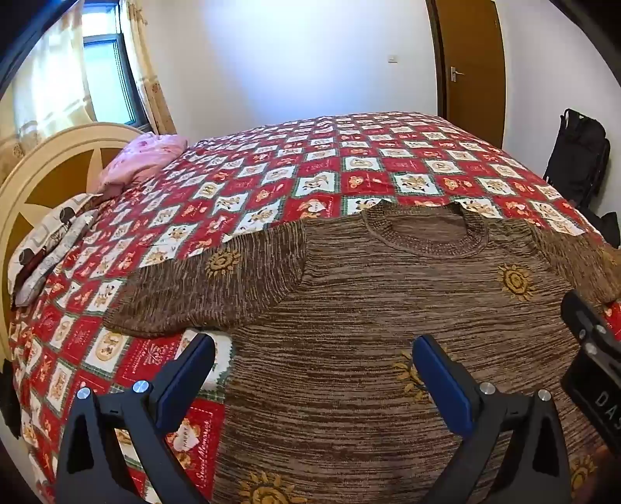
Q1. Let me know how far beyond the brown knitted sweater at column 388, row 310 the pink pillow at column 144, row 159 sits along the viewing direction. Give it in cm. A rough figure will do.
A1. ~69 centimetres

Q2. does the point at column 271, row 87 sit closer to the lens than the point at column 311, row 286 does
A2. no

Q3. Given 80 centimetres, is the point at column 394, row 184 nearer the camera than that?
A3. yes

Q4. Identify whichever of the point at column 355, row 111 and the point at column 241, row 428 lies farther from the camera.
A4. the point at column 355, row 111

